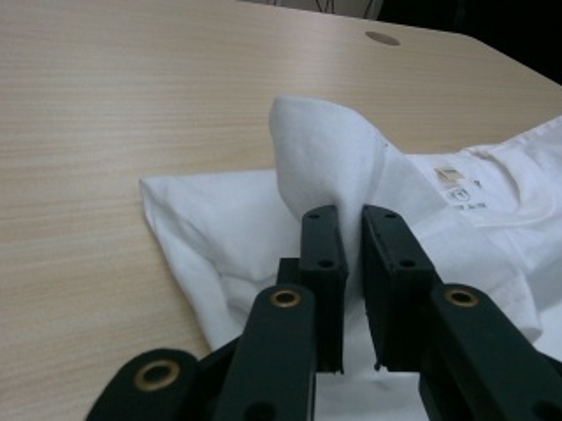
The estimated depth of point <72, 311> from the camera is 14 cm.
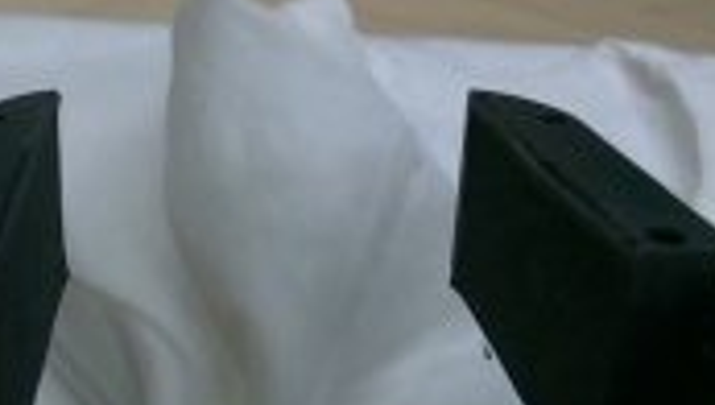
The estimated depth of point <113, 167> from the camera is 18 cm.
